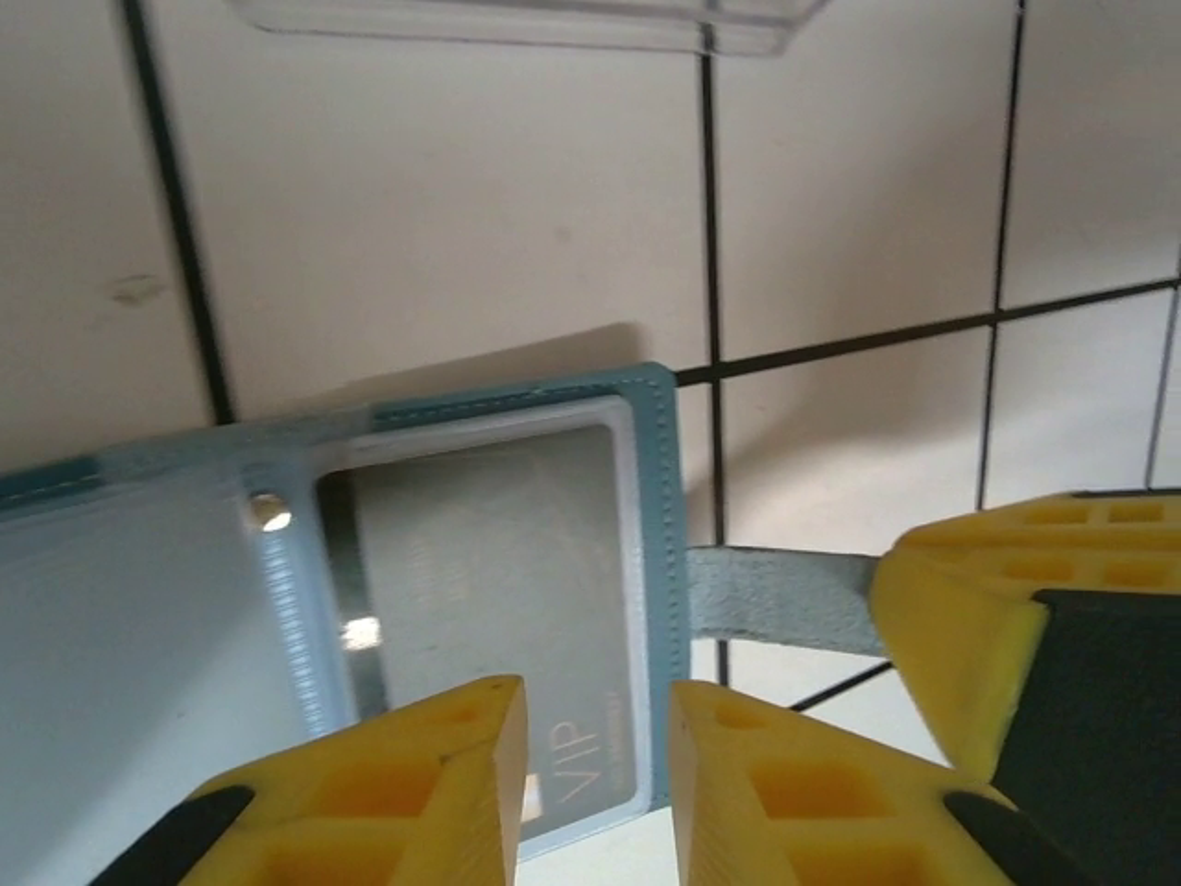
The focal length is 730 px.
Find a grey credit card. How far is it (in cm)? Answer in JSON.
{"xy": [477, 558], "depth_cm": 13.8}
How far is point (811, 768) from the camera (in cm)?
7.0
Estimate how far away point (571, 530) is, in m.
0.147
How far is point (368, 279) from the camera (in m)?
0.125
